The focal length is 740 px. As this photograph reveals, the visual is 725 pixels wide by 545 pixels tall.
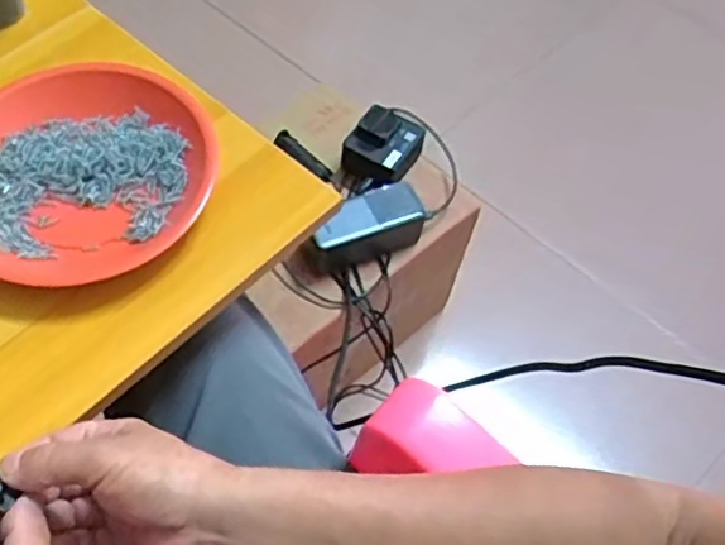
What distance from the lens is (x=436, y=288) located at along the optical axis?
1003mm

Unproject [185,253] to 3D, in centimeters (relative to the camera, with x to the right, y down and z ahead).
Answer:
(-12.2, -1.3, 49.5)

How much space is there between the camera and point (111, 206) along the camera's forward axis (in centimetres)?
51.3

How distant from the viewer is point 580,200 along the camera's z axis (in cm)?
171.9

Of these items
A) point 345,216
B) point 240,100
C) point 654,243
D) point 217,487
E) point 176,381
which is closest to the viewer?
point 217,487

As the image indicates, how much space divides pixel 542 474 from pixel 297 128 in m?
0.66

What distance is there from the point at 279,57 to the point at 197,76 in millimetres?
210

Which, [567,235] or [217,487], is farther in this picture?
[567,235]

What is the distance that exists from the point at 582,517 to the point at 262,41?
1.17 m

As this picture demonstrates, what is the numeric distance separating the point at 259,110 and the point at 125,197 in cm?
94.7

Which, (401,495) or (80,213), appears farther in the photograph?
(80,213)

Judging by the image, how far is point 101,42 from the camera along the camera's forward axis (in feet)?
2.04

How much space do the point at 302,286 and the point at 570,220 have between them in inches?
43.66

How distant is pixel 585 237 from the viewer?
1785 mm

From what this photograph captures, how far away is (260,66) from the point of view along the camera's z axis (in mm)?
1379

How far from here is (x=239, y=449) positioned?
509 millimetres

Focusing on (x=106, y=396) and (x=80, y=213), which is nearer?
(x=106, y=396)

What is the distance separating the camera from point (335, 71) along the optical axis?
1476mm

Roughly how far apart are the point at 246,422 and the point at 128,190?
0.612ft

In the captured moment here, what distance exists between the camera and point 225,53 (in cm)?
140.9

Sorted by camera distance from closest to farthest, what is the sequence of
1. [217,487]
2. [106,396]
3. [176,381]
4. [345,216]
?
[217,487]
[106,396]
[176,381]
[345,216]

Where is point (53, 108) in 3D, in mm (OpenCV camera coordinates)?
(-239, -127, 554)

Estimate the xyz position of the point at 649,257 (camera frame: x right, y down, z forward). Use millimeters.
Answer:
(649, -32, 1795)
